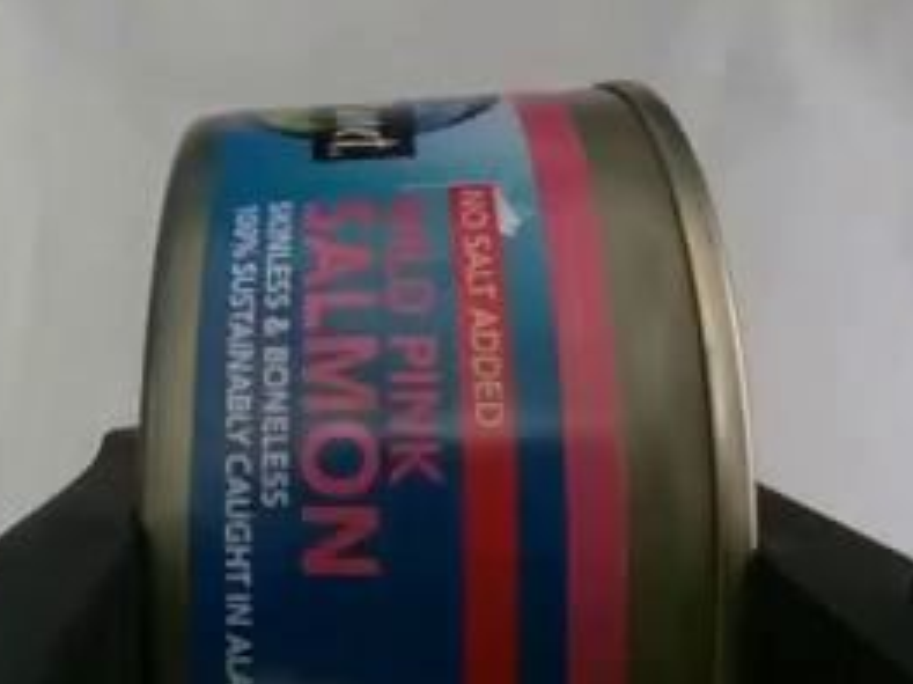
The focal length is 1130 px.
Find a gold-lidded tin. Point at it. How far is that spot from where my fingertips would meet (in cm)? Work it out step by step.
Where the fingertips would meet: at (396, 494), depth: about 11.0 cm
Gold-lidded tin: at (446, 446), depth: about 8.2 cm
Ahead = object depth - fingertip depth = 8.2 - 11.0 = -2.8 cm
Right of the fingertips: about 0.1 cm
Down from the fingertips: about -0.8 cm
Straight-line distance = sqrt(ahead^2 + right^2 + down^2) = sqrt((-2.8)^2 + 0.1^2 + (-0.8)^2) = 2.9 cm
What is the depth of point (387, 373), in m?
0.09
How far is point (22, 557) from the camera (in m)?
0.08
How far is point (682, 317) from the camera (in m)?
0.09
